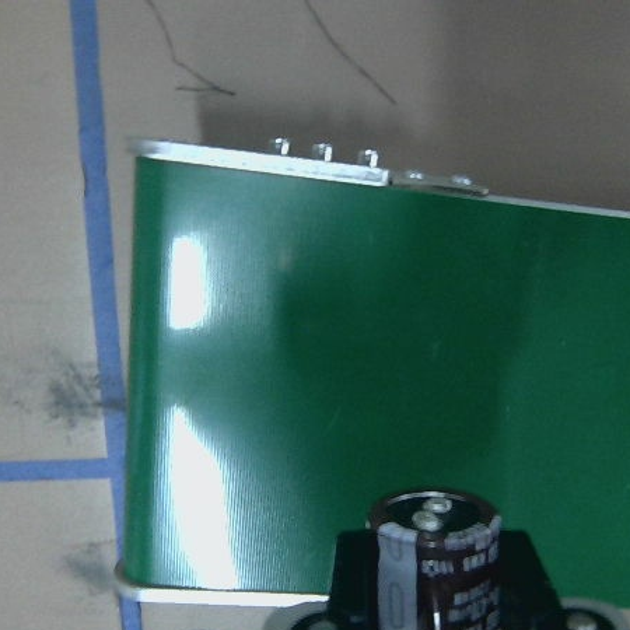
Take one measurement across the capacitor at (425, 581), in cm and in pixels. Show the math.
Actual size ≈ 2.7 cm
Edge pixels: (375, 581), (497, 581)
Size in pixels = 497 - 375 = 122 px
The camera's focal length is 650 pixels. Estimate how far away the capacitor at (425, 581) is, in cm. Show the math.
Distance from the camera = focal length * actual size / size in pixels = 650 * 2.7 / 122 = 14.4 cm
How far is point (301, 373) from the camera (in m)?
0.22
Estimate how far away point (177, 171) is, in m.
0.20
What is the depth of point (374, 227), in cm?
21.0
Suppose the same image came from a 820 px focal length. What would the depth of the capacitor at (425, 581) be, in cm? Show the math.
Distance from the camera = focal length * actual size / size in pixels = 820 * 2.7 / 122 = 18.1 cm
